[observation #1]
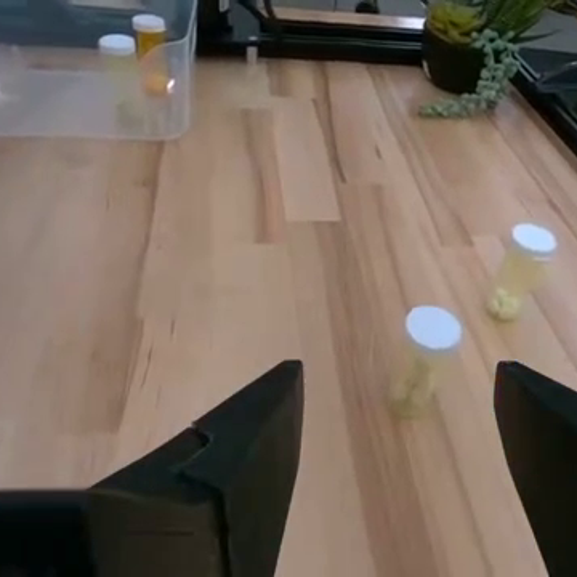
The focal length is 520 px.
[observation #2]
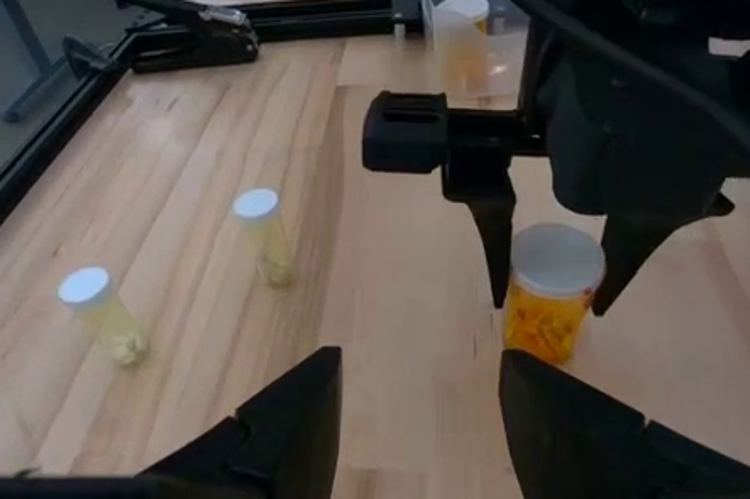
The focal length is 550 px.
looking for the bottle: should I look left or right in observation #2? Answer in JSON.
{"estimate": "left"}
